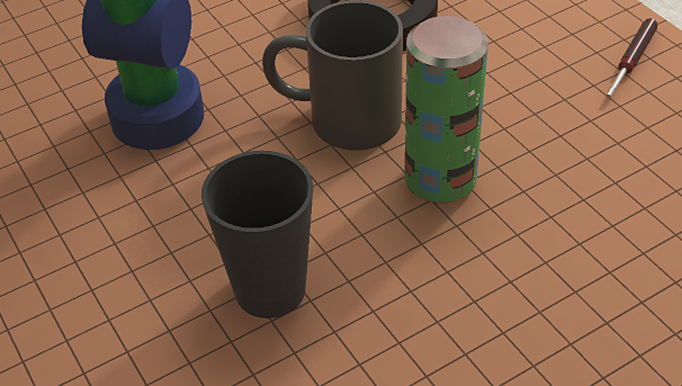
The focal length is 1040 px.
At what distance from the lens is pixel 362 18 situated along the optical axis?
0.789m

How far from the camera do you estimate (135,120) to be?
2.559 ft

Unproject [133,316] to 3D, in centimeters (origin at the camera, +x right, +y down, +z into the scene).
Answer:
(-13.9, 8.3, 69.4)

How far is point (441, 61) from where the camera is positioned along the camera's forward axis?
0.659m

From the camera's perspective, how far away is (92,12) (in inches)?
28.94

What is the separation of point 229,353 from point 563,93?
349mm

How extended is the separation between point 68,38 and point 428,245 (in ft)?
1.278

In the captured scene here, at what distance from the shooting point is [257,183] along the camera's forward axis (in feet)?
2.206

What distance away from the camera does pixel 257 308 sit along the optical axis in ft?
2.237

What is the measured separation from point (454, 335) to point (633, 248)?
0.146 m

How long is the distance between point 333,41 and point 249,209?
0.181 meters

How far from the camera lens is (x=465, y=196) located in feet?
2.473

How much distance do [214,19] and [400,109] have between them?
8.56 inches

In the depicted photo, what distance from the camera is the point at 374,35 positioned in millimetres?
797

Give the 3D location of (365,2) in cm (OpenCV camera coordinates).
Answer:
(1.8, -14.3, 77.8)

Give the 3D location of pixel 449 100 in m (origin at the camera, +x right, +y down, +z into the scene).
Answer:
(0.071, -0.060, 0.679)

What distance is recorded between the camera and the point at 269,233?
615mm
